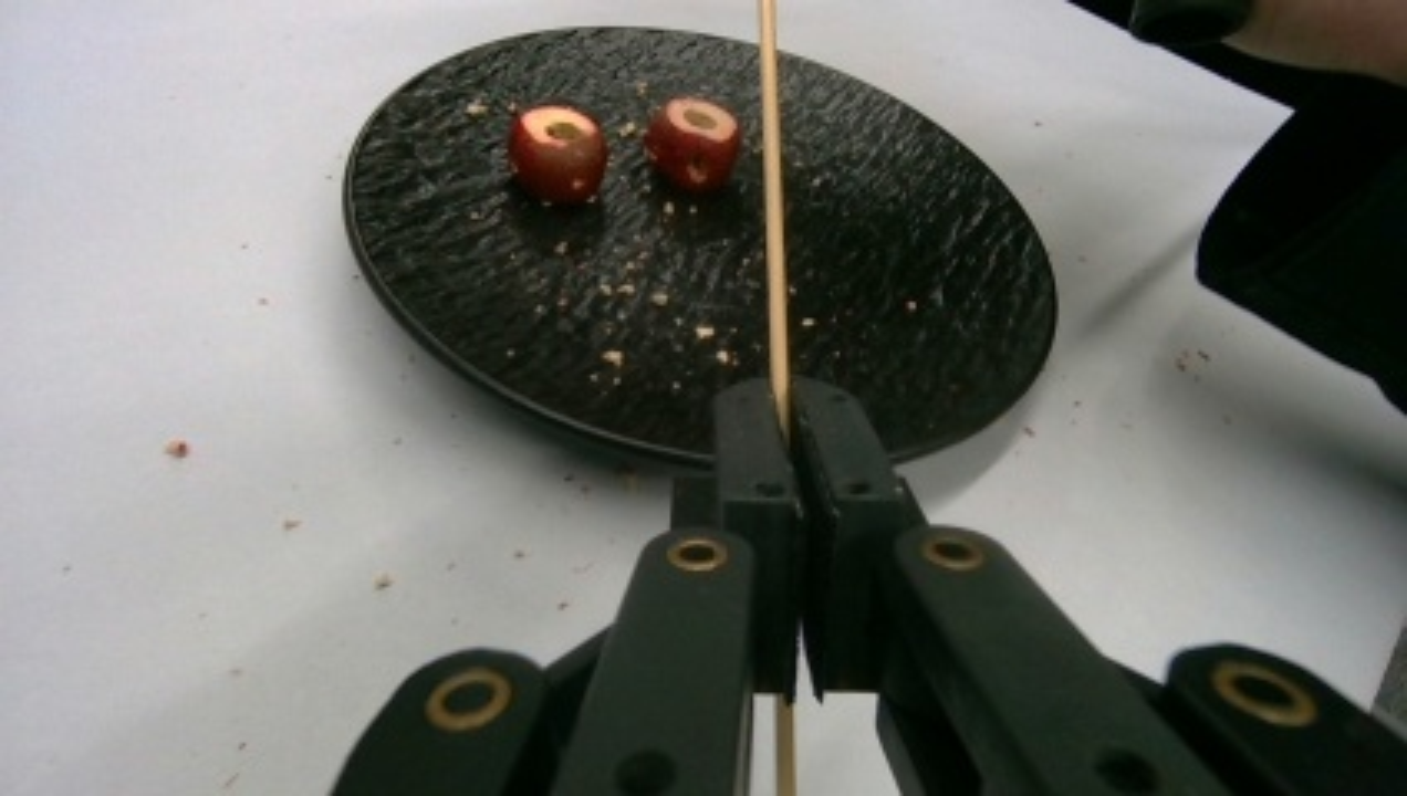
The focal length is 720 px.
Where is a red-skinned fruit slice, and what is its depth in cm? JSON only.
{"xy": [555, 137], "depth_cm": 21.6}
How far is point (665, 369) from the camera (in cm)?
17.8
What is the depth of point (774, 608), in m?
0.079
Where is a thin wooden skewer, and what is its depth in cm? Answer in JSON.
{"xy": [784, 399], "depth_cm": 10.4}
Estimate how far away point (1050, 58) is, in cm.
40.1
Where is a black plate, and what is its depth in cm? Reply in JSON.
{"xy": [535, 290], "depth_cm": 18.8}
